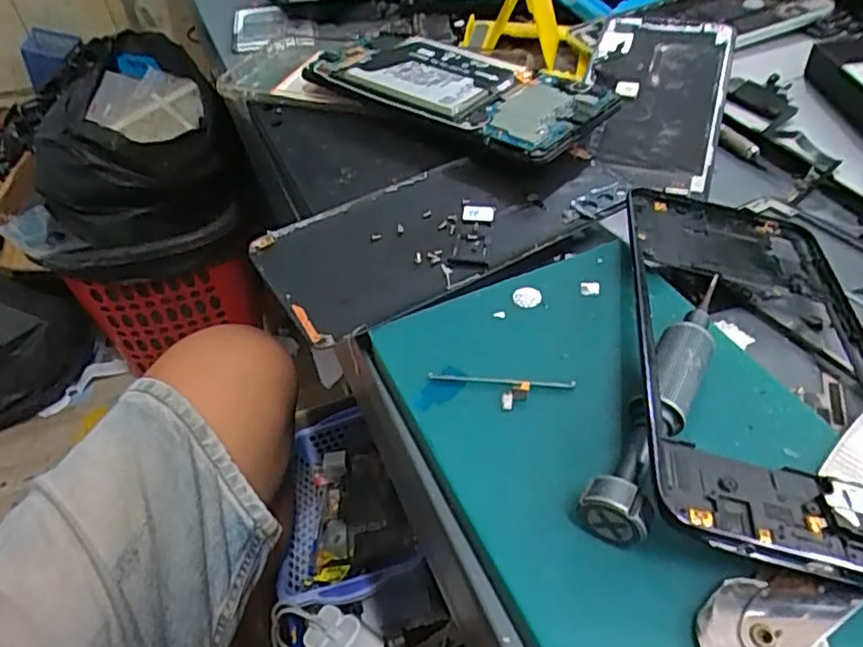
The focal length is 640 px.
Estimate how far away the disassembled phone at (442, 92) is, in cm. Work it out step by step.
Edges: (319, 53), (592, 129)
Physical span parallel to the image plane ≈ 14.2 cm
Span in pixels = sqrt((592 - 319)^2 + (129 - 53)^2) = 283 px
Distance from the camera = focal length * physical span / span in pixels = 640 * 14.2 / 283 = 32.1 cm
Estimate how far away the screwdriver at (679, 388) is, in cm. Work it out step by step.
Edges: (715, 273), (619, 546)
Physical span parallel to the image plane ≈ 8.4 cm
Span in pixels = sqrt((715 - 619)^2 + (546 - 273)^2) = 289 px
Distance from the camera = focal length * physical span / span in pixels = 640 * 8.4 / 289 = 18.6 cm
